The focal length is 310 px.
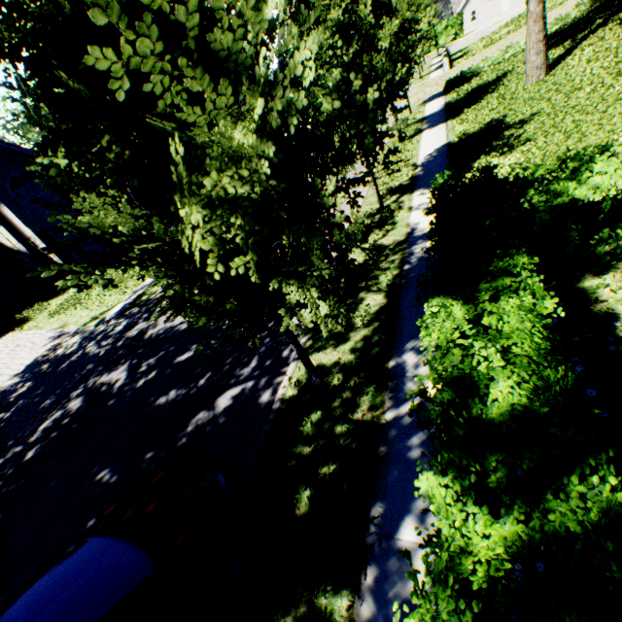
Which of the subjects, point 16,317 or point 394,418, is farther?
point 16,317

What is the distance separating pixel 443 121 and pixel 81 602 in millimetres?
20190

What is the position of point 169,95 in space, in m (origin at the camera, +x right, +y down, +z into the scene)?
(-0.77, -1.18, 1.70)

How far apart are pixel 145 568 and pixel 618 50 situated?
62.3ft

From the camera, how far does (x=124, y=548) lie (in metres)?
3.51

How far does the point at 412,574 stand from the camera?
1830mm

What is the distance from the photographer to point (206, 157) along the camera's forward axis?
257cm

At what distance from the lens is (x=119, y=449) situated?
685cm

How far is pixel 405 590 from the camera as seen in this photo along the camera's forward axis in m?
3.09

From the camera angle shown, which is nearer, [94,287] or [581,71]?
[581,71]

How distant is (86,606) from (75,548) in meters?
1.25

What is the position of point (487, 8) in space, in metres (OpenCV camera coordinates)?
(31.71, -54.42, 55.91)

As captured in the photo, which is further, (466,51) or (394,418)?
(466,51)

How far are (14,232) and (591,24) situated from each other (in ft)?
113

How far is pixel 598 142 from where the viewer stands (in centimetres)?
752

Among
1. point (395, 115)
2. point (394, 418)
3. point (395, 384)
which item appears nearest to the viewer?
point (395, 115)

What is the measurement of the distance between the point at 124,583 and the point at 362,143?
9990mm

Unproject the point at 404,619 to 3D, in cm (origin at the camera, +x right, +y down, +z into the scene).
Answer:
(52, 172, 174)

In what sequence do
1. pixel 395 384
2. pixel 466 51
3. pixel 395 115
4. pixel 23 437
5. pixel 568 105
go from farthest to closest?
pixel 466 51, pixel 568 105, pixel 23 437, pixel 395 384, pixel 395 115

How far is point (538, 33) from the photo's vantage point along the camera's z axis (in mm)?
12391

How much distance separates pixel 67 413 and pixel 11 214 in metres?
18.2

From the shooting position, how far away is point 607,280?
182 inches

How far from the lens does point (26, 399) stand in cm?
1115
